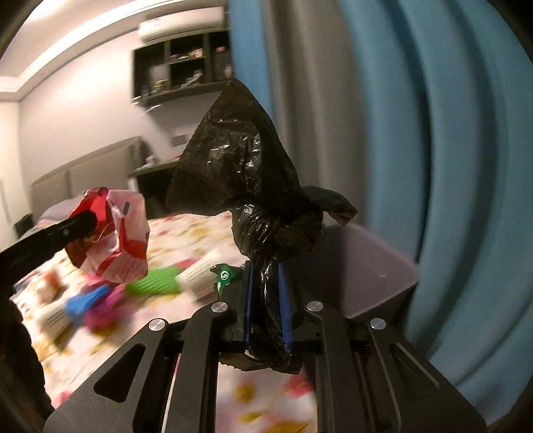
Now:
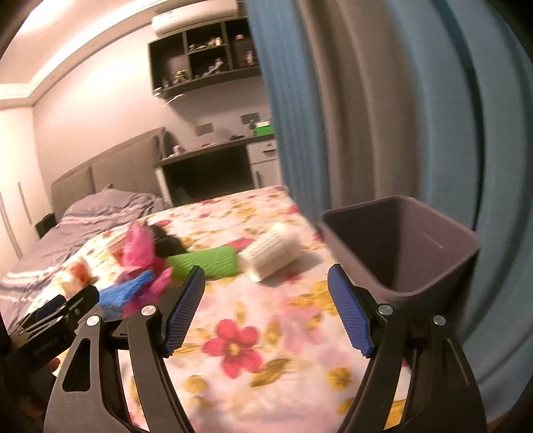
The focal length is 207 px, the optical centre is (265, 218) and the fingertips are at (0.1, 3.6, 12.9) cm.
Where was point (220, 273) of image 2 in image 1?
[165, 290]
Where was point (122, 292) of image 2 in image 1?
[83, 302]
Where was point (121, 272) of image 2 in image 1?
[85, 283]
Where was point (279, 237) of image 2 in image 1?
[217, 261]
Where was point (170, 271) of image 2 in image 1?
[123, 286]
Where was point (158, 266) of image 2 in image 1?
[115, 280]
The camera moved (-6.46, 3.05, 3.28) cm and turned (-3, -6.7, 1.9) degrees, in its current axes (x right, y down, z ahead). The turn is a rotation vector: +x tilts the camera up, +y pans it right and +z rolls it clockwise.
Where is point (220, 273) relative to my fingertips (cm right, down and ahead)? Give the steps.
Match in image 1: (165, 290)
Lens distortion: too large to triangulate
Estimated depth: about 31.0 cm
Right of the camera: about -7.0 cm
Down from the camera: about 8.6 cm
Offset = (right, down, depth) - fingertips = (-7.0, 8.6, 31.0) - (0.1, 3.6, 12.9) = (-7.1, 5.0, 18.1) cm
Between the fingers? no
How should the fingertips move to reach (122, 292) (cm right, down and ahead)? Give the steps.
Match in image 1: (83, 302)
Lens distortion: too large to triangulate
Estimated depth: about 20.8 cm
Right of the camera: about -18.5 cm
Down from the camera: about 9.7 cm
Offset = (right, down, depth) - fingertips = (-18.5, 9.7, 20.8) - (0.1, 3.6, 12.9) = (-18.6, 6.1, 7.9) cm
Between the fingers? no
